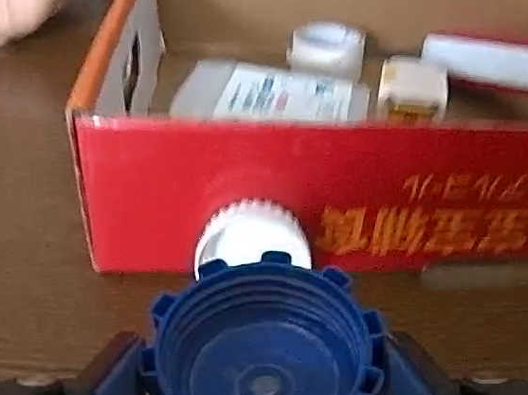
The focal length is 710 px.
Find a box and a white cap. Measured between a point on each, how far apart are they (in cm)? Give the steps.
Box: at (479, 183), depth ≈ 25.7 cm
White cap: at (242, 230), depth ≈ 24.8 cm
Difference across the image ≈ 9.0 cm
Depth difference = 25.7 - 24.8 = 0.9 cm
Distance = √(difference across the image² + depth difference²) = √(9.0² + 0.9²) = 9.0 cm
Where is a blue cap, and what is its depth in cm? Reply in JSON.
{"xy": [263, 358], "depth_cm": 15.5}
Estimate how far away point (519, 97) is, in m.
0.432
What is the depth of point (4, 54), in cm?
46.8
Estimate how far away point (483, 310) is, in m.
0.268
